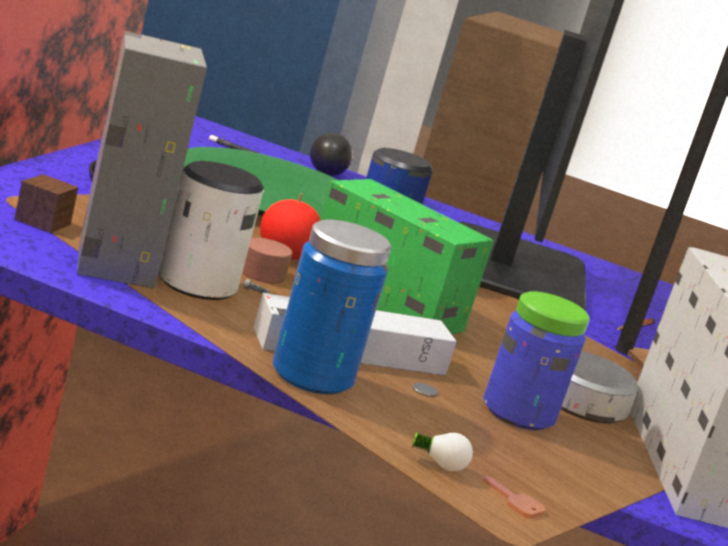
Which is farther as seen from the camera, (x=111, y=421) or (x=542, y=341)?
(x=111, y=421)

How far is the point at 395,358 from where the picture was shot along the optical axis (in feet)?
3.644

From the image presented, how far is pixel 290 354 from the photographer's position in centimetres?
101.3

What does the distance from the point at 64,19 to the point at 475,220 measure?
580mm

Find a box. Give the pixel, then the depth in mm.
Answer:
[419, 251], 1196 mm

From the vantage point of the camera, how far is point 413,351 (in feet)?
3.651

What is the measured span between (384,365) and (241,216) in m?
0.183

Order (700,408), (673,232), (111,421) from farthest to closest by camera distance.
(111,421)
(673,232)
(700,408)

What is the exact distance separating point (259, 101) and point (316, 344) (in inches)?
64.22

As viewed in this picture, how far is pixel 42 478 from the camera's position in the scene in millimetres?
2006

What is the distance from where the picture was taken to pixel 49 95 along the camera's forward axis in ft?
5.255

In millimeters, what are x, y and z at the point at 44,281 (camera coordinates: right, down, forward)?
(-275, 7, 1088)

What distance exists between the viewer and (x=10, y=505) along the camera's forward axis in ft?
6.325

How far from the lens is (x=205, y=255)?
44.26 inches

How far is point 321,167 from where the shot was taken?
5.404 ft

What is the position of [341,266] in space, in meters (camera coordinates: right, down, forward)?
(-0.017, -0.005, 0.983)

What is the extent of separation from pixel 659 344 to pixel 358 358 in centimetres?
29.2

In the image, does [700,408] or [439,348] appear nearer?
[700,408]
